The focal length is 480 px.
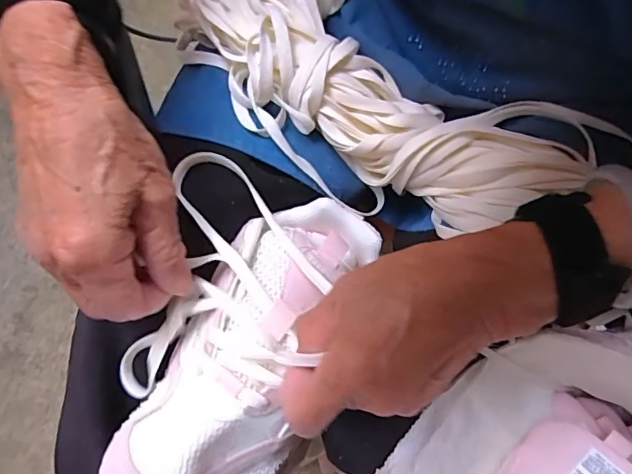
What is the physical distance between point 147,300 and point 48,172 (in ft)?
0.24

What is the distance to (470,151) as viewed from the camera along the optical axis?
0.31 meters

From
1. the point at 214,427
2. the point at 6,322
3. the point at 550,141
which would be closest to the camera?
the point at 214,427

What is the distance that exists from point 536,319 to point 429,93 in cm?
18.2

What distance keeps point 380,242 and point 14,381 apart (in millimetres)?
566

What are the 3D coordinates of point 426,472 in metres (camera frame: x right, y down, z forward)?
(0.063, 0.134, 0.254)

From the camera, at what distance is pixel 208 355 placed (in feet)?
0.88

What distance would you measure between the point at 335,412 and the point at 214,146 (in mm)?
188

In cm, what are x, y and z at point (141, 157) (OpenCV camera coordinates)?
(-7.9, -3.5, 23.3)

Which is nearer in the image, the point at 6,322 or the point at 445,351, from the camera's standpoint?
the point at 445,351

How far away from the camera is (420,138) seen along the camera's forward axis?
12.28 inches

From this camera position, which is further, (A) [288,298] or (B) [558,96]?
(B) [558,96]

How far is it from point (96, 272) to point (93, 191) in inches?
1.42

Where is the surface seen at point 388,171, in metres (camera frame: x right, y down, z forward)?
(0.051, -0.044, 0.328)

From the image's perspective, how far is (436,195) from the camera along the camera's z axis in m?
0.33

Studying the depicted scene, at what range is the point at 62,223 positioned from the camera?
0.22 metres

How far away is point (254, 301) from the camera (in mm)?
272

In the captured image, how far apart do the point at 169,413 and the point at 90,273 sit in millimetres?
89

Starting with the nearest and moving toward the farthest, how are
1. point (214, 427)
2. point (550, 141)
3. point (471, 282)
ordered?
point (471, 282)
point (214, 427)
point (550, 141)

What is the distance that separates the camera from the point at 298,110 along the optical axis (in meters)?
0.32

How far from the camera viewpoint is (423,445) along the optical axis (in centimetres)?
26.1

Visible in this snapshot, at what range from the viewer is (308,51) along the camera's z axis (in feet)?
1.05
